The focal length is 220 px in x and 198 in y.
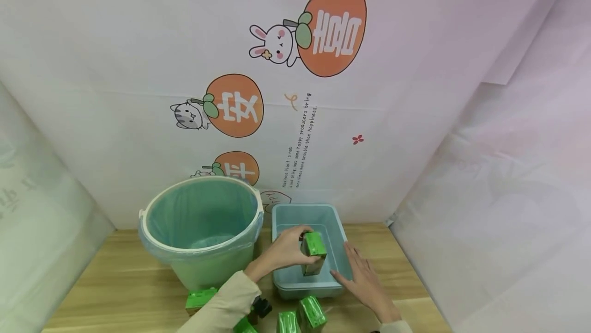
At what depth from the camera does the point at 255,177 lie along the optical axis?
2.067ft

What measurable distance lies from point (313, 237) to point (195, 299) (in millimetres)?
306

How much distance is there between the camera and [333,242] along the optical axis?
720 mm

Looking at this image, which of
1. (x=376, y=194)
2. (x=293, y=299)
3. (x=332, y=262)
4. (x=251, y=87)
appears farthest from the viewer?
(x=376, y=194)

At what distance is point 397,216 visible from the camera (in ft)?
2.85

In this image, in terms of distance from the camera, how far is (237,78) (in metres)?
0.44

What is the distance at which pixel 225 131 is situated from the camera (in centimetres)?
52.1

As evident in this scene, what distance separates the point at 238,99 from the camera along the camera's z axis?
1.546 feet

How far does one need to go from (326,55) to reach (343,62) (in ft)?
0.14

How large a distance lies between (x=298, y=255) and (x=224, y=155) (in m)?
0.33

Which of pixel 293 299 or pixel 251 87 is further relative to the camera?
pixel 293 299

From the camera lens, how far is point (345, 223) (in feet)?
2.94

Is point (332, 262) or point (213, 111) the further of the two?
point (332, 262)

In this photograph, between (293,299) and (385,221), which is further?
(385,221)

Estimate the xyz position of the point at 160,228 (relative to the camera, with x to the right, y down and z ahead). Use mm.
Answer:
(-309, 165, 524)

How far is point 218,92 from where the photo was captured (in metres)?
0.46

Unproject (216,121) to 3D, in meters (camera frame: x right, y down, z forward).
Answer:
(-0.167, -0.114, 0.502)

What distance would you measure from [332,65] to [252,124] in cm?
22.1

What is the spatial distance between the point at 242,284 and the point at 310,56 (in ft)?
1.62

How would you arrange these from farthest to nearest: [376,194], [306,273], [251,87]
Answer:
[376,194] > [306,273] > [251,87]

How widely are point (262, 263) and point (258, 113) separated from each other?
35.0cm

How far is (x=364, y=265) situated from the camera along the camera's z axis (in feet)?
1.84

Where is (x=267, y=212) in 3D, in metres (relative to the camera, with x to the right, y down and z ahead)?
(-0.077, 0.180, 0.765)
